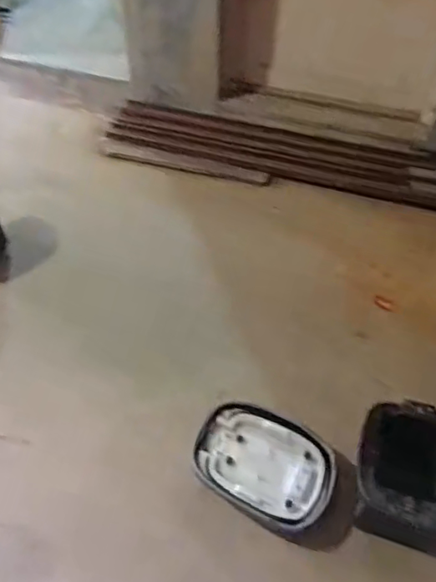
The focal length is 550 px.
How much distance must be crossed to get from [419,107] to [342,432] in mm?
1349

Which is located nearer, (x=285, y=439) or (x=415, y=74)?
(x=285, y=439)

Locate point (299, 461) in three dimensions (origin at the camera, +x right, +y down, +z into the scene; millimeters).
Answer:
(208, 443, 1468)

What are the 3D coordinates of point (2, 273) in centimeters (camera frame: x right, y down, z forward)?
(-76.5, -6.2, 190.5)

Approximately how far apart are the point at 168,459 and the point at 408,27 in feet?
5.776

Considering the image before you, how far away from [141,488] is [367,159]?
164.1 cm

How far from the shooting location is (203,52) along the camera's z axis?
2.275 metres

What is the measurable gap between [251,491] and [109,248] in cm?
114.3

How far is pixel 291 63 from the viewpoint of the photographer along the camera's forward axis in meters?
2.309

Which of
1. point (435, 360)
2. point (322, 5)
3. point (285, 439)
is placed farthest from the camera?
point (322, 5)

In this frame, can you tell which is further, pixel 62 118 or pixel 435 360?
pixel 62 118

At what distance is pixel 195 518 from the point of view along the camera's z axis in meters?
1.383

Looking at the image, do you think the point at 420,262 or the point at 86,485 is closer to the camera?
the point at 86,485

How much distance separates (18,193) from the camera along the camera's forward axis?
235.0cm

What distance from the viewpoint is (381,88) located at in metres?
2.243

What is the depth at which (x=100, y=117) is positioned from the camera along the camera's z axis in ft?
8.057

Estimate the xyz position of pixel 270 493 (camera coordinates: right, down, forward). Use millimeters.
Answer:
(128, 514, 1425)

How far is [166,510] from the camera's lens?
4.585ft

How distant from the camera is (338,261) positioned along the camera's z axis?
2071 mm

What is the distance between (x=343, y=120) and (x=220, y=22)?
0.649 metres

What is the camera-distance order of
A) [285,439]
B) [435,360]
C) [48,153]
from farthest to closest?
[48,153] → [435,360] → [285,439]

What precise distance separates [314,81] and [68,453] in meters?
1.767

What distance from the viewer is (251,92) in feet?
7.895
